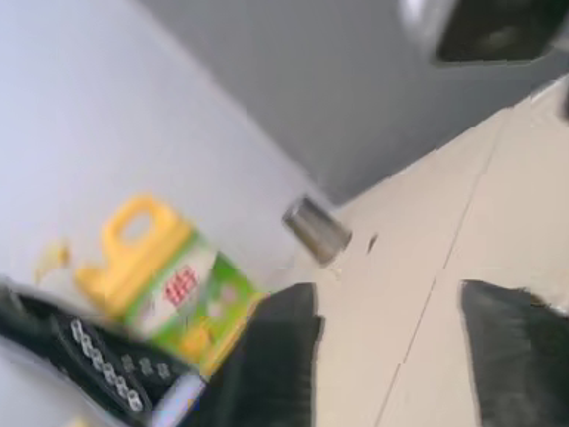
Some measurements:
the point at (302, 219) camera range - 651 mm
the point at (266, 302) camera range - 91 mm
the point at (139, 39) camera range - 799 mm
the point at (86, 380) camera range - 525 mm
